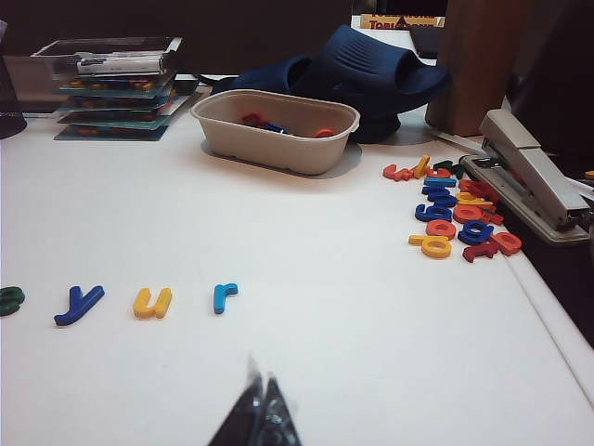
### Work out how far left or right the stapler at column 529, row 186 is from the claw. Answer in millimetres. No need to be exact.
Right: 207 mm.

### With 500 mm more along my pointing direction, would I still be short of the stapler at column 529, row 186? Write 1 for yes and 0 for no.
0

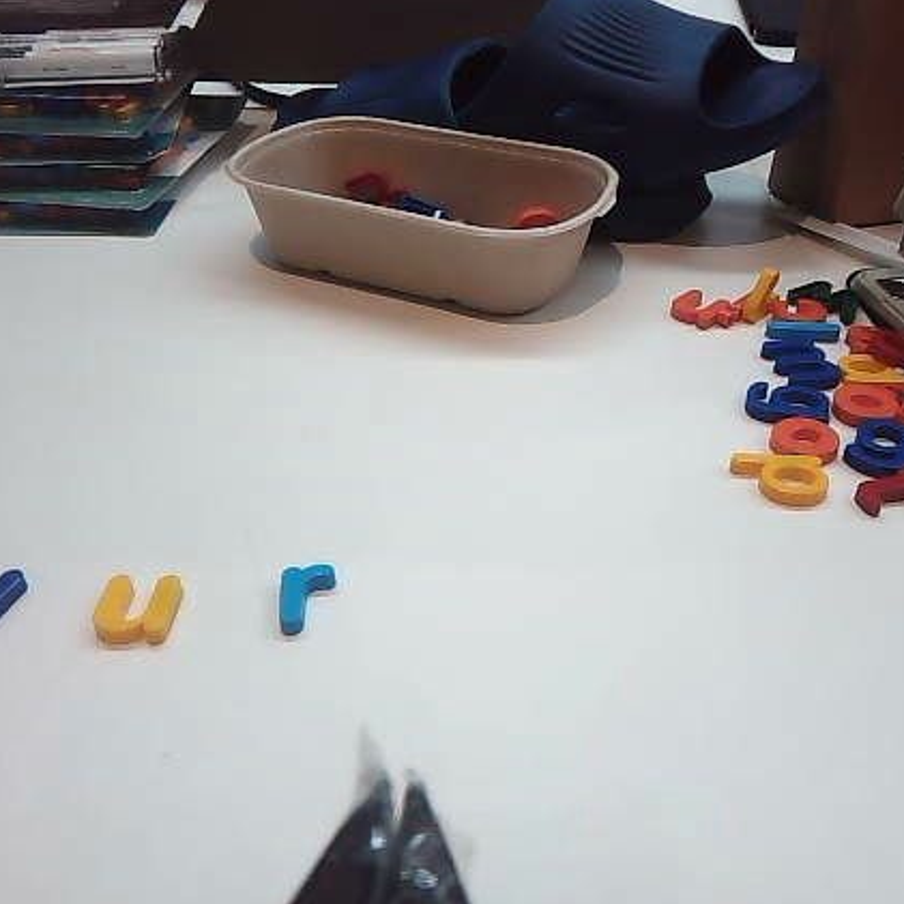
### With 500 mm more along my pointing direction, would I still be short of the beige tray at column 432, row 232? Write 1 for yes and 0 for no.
0

